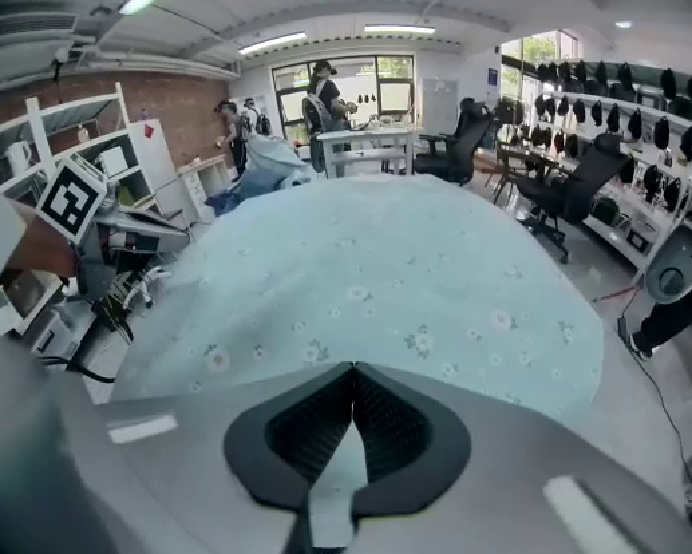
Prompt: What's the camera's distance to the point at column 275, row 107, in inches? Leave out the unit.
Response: 162.8

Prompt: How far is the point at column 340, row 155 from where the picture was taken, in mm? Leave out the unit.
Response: 1754

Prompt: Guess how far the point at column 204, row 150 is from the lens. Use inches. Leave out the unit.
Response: 124.8

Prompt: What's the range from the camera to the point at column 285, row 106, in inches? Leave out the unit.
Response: 165.8

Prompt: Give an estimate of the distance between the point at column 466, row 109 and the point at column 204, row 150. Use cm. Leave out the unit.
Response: 449.7

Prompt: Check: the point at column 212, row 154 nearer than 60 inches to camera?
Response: no

